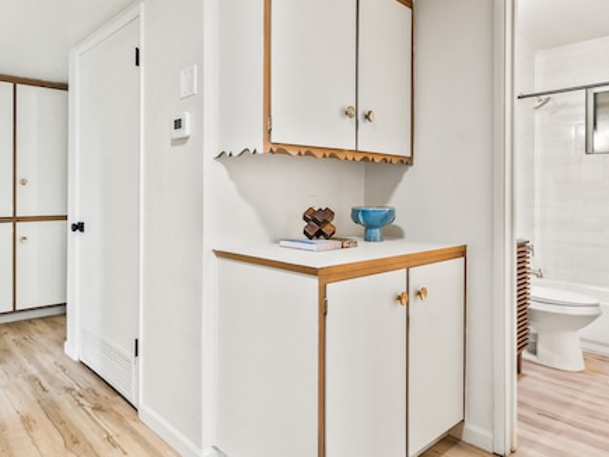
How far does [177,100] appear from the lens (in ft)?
6.30

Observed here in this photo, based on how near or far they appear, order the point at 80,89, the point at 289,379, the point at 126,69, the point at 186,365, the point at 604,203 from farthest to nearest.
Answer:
the point at 604,203, the point at 80,89, the point at 126,69, the point at 186,365, the point at 289,379

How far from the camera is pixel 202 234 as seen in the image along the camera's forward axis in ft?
5.84

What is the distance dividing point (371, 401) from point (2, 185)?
3483 mm

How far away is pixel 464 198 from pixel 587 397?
143cm

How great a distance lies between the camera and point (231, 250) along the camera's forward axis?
5.83 feet

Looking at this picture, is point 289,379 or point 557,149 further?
point 557,149

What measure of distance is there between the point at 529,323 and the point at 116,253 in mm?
2630

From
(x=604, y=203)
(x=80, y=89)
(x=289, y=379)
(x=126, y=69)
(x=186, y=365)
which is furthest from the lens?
(x=604, y=203)

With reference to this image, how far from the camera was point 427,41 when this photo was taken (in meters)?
2.23

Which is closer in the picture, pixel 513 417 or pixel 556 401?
pixel 513 417

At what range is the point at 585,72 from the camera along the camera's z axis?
364 centimetres

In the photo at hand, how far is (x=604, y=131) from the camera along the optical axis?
3.65m

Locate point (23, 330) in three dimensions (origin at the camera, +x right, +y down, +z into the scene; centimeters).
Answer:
(-227, 82, 356)

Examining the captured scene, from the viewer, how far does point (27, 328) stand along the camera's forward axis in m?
3.60

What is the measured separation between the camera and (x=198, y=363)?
6.05 ft

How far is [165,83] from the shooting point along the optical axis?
198 cm

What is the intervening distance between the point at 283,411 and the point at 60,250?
321 centimetres

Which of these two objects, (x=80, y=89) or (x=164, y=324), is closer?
(x=164, y=324)

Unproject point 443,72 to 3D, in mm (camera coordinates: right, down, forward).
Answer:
(636, -729, 2185)

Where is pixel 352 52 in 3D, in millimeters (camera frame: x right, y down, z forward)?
(191, -725, 1894)

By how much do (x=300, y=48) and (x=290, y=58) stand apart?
7 centimetres

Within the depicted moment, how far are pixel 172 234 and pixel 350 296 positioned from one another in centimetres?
85
